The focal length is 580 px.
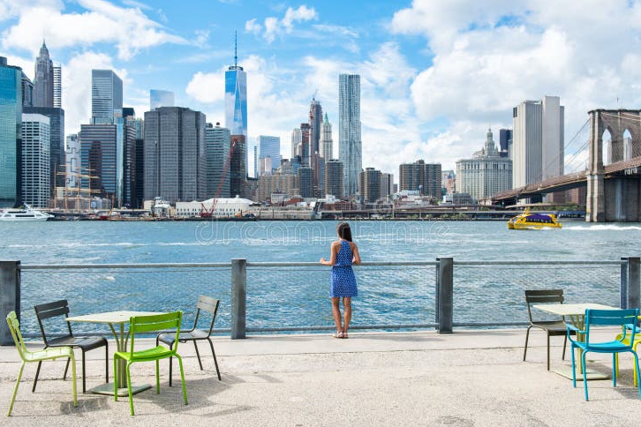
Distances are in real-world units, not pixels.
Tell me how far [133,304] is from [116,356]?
647 inches

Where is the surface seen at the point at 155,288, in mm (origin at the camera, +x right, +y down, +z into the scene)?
(-7001, 3181, 24889)

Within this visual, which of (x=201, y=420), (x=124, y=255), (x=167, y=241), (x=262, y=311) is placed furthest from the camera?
(x=167, y=241)

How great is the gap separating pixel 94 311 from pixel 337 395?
590 inches

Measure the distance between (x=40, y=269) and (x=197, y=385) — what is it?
365cm

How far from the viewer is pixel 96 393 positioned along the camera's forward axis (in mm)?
5615

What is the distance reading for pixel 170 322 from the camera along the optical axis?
5.43m

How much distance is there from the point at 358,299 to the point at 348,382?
14539mm

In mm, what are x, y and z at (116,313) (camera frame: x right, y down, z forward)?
(-2146, 1054, 6146)

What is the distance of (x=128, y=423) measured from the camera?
15.8ft

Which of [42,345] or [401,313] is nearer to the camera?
[42,345]

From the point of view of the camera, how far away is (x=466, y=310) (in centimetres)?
1823

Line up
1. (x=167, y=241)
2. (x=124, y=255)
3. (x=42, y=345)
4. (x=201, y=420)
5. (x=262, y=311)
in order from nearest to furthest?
(x=201, y=420) < (x=42, y=345) < (x=262, y=311) < (x=124, y=255) < (x=167, y=241)

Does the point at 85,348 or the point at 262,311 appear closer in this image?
the point at 85,348

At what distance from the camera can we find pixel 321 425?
4.76 metres

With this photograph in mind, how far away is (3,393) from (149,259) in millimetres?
39652

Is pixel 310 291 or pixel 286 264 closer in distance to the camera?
pixel 286 264

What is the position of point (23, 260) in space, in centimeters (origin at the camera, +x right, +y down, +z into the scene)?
(-2274, 363, 4496)

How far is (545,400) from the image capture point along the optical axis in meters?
5.40

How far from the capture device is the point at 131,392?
507 cm

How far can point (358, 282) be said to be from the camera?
25.2 meters

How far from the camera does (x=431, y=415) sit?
5.02 meters

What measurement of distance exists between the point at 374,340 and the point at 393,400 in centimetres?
256
